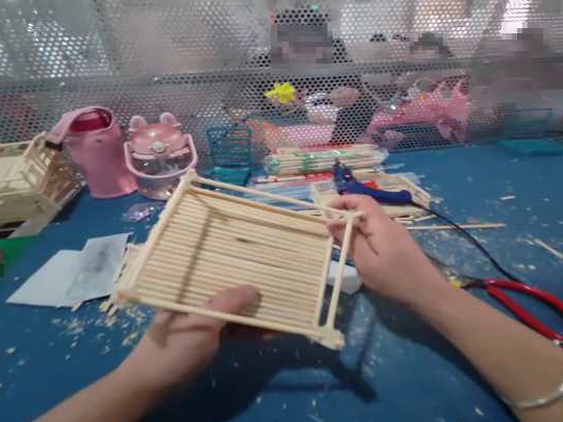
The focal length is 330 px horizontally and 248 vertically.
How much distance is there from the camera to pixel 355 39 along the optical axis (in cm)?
317.9

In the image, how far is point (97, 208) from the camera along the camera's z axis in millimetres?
591

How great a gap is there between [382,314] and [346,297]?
0.039 m

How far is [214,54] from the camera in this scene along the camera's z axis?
6512mm

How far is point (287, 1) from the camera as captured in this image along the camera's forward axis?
14.018ft

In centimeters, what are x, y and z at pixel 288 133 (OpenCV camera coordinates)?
(2.0, -26.3, 80.8)

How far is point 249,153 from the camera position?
2.147ft

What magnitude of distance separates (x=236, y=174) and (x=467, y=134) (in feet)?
1.820

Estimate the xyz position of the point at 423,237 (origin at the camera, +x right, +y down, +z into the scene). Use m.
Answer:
(0.191, 0.042, 0.464)

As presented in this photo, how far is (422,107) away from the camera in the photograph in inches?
30.95

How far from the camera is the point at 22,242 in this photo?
52.6 cm

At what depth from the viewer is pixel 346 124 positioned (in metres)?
0.727

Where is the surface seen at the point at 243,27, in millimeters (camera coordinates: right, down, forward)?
(-702, -4490, 5311)

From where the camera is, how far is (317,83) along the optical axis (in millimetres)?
992

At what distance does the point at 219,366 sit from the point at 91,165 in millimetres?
447
